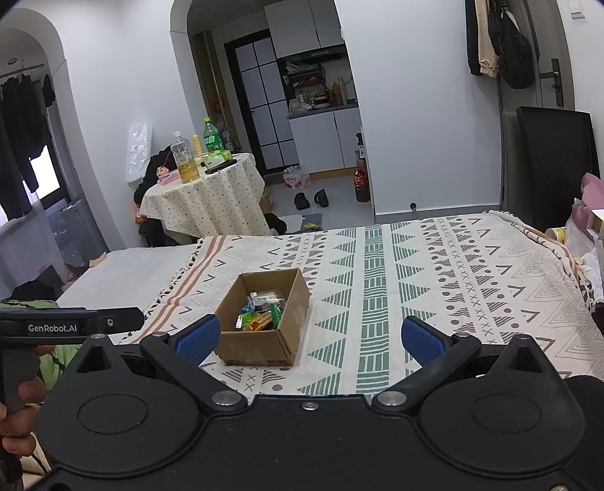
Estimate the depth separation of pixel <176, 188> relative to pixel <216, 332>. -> approx. 0.94 meters
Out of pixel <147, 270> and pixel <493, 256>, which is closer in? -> pixel <493, 256>
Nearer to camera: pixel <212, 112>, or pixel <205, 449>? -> pixel <205, 449>
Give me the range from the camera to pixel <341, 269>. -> approx. 0.75 meters
